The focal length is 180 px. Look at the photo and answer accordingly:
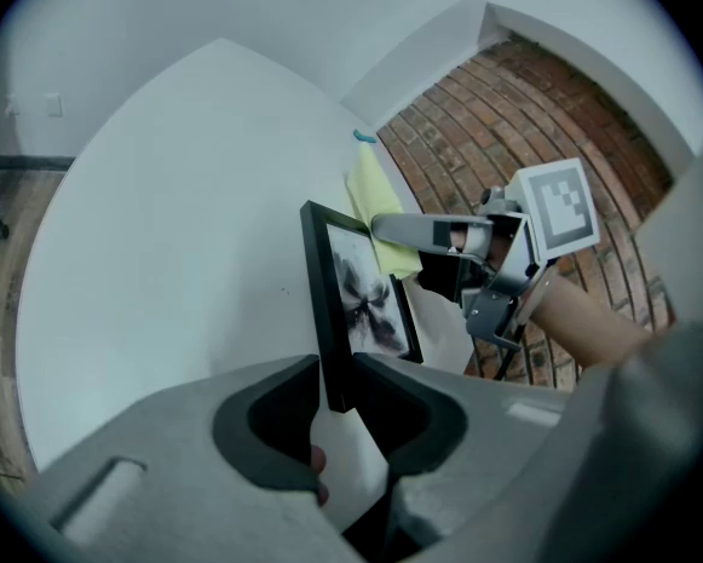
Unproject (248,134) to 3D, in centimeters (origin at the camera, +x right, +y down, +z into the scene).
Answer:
(-9.5, -13.7, 12.5)

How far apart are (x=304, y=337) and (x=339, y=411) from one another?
0.162 feet

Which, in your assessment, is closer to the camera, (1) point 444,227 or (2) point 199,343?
(2) point 199,343

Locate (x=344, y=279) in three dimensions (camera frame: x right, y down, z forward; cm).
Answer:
(-0.6, -0.2, 13.9)

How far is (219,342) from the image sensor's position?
0.237ft

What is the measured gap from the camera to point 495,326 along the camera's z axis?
134 mm

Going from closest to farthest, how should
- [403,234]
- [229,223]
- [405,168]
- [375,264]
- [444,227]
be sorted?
[229,223] < [444,227] < [403,234] < [375,264] < [405,168]

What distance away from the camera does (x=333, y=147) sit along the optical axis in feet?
0.796

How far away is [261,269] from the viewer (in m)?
0.101

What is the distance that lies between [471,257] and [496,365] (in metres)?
0.440

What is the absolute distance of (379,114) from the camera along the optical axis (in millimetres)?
527

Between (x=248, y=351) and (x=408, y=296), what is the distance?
193 mm

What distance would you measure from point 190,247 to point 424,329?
25.0cm

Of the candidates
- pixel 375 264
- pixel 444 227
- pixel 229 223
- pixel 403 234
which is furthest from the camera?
pixel 375 264

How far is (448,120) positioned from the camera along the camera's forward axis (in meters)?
0.417

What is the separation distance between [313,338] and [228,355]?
0.051 m

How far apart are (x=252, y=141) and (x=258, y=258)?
123mm

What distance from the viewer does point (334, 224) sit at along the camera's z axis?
0.153 meters

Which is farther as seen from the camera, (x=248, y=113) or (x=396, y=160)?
(x=396, y=160)

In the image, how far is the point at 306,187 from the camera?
15.8 cm

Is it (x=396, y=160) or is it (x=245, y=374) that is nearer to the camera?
(x=245, y=374)

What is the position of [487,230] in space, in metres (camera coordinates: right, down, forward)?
(0.103, -0.037, 0.119)

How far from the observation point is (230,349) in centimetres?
7.5
